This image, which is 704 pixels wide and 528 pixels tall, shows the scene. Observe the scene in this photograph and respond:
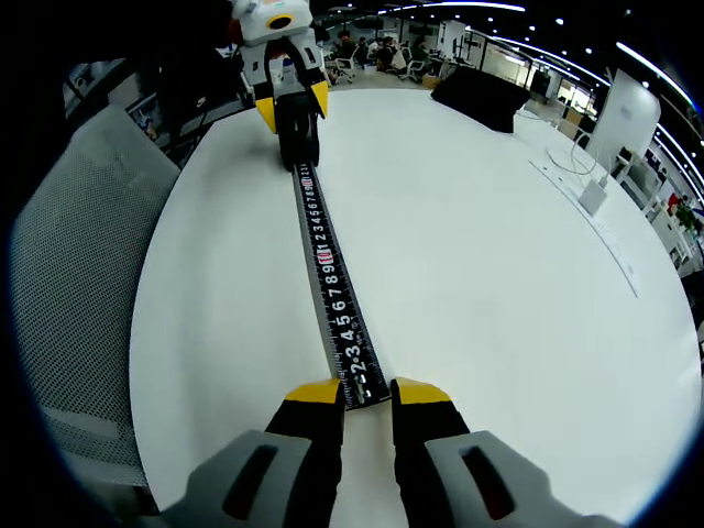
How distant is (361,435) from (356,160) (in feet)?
0.891

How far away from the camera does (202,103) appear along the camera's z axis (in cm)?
68.6

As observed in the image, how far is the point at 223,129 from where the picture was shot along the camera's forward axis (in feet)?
1.232

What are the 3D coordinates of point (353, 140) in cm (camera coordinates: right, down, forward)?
(-1.1, -18.3, 29.2)

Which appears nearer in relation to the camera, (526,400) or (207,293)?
(526,400)

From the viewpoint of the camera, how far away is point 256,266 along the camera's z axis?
172mm

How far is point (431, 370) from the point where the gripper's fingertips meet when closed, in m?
0.039

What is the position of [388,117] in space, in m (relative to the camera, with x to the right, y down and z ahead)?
(0.050, -0.279, 0.358)

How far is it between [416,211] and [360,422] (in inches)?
6.99

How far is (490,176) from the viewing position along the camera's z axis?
0.254m

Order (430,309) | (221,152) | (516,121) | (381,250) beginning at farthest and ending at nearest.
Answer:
(516,121), (221,152), (381,250), (430,309)

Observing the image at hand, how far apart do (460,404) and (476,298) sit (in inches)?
3.05

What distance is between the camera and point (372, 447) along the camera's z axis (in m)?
0.104

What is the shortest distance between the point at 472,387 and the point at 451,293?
0.227 ft

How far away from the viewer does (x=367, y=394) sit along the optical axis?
0.116 meters

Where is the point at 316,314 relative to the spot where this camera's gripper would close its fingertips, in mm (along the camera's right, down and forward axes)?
(-34, -33, 26)

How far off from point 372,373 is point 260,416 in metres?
0.075

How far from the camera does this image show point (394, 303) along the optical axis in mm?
156

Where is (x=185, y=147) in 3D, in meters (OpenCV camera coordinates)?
(-1.100, -0.766, 0.997)

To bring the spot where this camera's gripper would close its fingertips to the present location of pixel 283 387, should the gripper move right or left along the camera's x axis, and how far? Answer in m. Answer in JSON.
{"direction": "left", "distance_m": 0.051}

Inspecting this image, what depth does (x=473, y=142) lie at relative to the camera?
316 mm

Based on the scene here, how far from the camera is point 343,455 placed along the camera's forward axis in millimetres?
101

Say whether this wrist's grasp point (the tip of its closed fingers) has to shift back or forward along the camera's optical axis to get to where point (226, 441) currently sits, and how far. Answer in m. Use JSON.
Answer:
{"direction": "back", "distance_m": 0.027}

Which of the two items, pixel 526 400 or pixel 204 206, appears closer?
pixel 526 400

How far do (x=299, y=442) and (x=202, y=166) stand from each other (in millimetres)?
388

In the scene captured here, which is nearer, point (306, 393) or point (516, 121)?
point (306, 393)

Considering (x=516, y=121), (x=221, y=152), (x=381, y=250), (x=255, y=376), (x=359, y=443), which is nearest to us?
(x=359, y=443)
